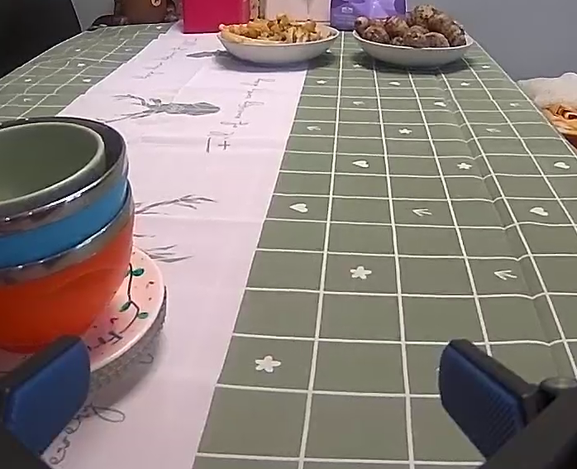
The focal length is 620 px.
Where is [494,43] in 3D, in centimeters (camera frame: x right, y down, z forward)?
(48.7, -44.2, 135.1)

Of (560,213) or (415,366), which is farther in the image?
(560,213)

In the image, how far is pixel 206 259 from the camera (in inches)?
17.11

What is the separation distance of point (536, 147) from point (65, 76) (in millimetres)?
676

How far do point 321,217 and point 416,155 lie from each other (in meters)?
0.169

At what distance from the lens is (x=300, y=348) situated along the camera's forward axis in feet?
1.146

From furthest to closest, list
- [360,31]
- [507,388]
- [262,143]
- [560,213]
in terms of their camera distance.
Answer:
[360,31] > [262,143] > [560,213] > [507,388]

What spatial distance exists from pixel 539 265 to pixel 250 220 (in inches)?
8.70

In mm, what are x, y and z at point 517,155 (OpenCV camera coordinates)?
(231, -78, 593)

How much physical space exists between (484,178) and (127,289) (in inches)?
13.68

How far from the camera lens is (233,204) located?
507 millimetres

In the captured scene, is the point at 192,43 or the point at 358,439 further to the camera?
the point at 192,43

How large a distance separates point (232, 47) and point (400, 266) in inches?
23.11

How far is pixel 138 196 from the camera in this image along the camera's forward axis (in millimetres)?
526

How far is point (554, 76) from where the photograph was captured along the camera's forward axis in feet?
4.519

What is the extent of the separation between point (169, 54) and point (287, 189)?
1.860 ft

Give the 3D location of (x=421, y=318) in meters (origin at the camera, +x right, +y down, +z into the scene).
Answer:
(0.081, 0.051, 0.372)

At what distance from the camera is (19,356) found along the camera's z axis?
29.5 cm

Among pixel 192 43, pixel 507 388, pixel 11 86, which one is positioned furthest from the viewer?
pixel 192 43

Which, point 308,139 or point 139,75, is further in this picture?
point 139,75

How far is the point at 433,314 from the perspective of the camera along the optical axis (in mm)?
374

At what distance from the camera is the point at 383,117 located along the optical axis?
2.304 ft

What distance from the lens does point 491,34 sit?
4.399 ft
